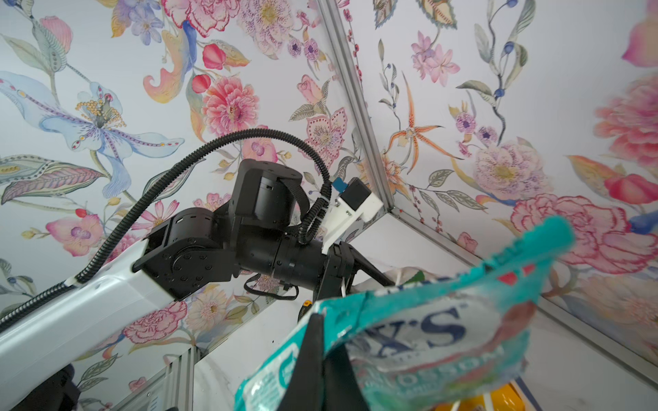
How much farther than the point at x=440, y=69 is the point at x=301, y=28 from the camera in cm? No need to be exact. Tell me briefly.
Roughly 13 centimeters farther from the camera.
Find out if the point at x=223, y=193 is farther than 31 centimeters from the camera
yep
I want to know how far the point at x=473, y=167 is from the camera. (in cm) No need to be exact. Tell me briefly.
About 44 centimeters.
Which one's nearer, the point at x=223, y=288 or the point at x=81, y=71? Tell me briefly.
Closer: the point at x=81, y=71
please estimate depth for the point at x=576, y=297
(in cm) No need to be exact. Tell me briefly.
Depth: 40 centimeters.
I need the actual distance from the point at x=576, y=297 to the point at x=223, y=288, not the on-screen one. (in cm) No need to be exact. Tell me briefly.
Close to 78 centimeters.
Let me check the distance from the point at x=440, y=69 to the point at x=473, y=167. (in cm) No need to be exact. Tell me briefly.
Somewhere around 18 centimeters.
